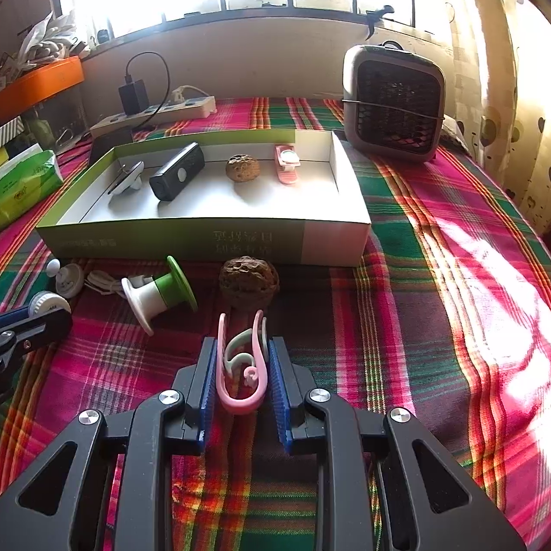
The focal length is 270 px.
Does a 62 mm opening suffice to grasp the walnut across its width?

yes

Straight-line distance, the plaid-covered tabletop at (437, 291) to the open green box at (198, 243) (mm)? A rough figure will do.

155 mm

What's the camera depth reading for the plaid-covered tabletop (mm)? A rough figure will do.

137 mm

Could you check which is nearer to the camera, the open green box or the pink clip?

the pink clip

